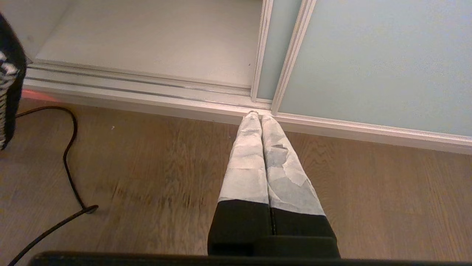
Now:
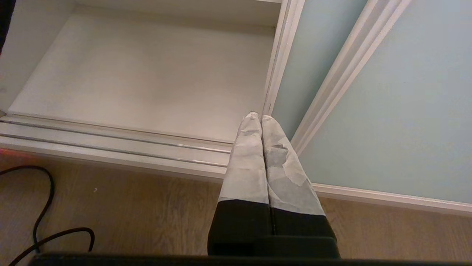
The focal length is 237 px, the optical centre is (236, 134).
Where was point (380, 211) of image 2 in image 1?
[365, 147]
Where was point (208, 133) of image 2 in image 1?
[213, 77]
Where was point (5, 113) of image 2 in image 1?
[31, 61]
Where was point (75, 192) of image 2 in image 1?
[95, 129]
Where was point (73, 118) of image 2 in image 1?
[93, 64]
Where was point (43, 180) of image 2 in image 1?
[67, 119]
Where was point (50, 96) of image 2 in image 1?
[71, 47]
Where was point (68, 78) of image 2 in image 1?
[86, 32]
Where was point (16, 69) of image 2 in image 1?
[41, 21]
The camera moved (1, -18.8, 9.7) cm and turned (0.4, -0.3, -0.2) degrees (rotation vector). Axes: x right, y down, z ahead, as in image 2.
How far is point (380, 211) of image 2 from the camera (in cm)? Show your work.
Match in image 1: (365, 147)
Lens distortion: small
Corrected for the turn = (365, 147) rotated by (-0.4, 0.3, 0.2) degrees = (367, 149)
Parallax in y = 149 − 211 = -62 px
Pixels from centre = 149 − 134 = 15 px
Depth = (focal length × move down − pixels from centre × move ahead) / parallax = (237 × (-18.8) − 15 × 9.7) / (-62) = (-4455.6 − 145.5) / (-62) = -4601.1 / (-62) = 74.2 cm
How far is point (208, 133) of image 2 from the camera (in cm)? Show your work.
Match in image 1: (213, 77)
Lens distortion: small
Corrected for the turn = (213, 77) rotated by (-0.4, 0.3, 0.2) degrees = (214, 79)
Parallax in y = 79 − 133 = -54 px
Pixels from centre = 79 − 134 = -55 px
Depth = (focal length × move down − pixels from centre × move ahead) / parallax = (237 × (-18.8) − (-55) × 9.7) / (-54) = (-4455.6 − (-533.5)) / (-54) = -3922.1 / (-54) = 72.6 cm
